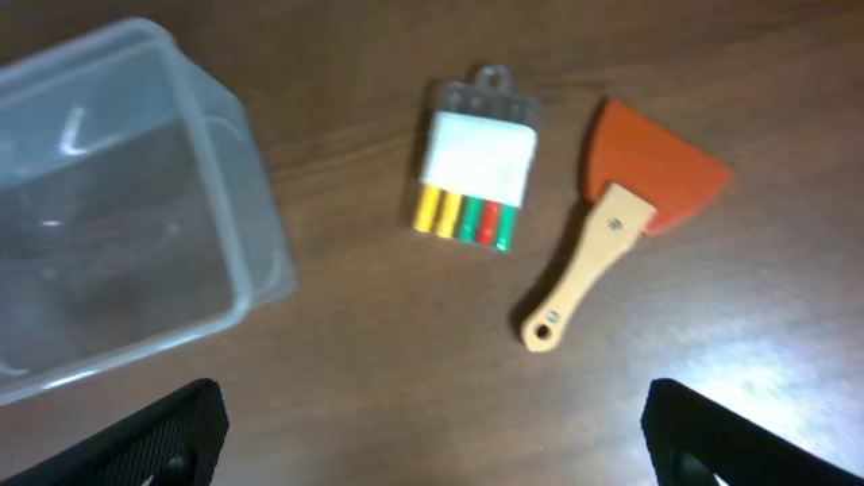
the white label vs the container at (145, 251) nearest fingers: The white label.
